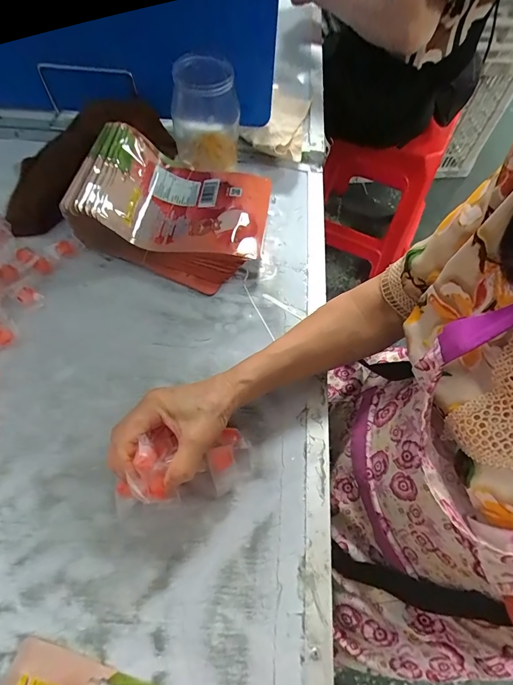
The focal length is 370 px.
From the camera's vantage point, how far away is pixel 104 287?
487mm

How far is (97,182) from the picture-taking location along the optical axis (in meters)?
0.439

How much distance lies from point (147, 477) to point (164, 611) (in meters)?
0.126

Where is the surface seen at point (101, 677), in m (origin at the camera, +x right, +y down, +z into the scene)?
(-0.129, 0.279, 0.304)

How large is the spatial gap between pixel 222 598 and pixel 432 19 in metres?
0.869

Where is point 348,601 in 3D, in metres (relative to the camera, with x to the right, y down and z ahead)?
(0.103, 0.288, 0.406)

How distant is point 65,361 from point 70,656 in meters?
0.287

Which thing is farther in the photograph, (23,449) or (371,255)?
(371,255)

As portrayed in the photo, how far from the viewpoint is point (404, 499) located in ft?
1.125

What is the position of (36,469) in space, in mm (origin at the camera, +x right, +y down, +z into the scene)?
(-230, 132, 381)

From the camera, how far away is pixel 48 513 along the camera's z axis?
36.3 cm

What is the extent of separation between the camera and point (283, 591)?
1.108 ft

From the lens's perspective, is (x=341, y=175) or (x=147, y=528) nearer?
(x=147, y=528)

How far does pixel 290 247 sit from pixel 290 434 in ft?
0.893

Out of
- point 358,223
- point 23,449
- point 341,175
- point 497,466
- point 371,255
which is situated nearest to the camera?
point 497,466

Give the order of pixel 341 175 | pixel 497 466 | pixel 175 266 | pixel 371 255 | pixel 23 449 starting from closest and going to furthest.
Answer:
1. pixel 497 466
2. pixel 23 449
3. pixel 175 266
4. pixel 371 255
5. pixel 341 175

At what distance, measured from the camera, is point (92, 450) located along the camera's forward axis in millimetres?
388

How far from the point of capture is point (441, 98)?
0.805 metres

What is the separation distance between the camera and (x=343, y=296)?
40.4cm

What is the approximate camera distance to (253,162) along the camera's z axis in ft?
1.984

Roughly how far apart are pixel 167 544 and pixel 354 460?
0.213 m

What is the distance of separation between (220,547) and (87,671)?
0.140 metres

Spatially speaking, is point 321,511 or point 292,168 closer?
point 321,511
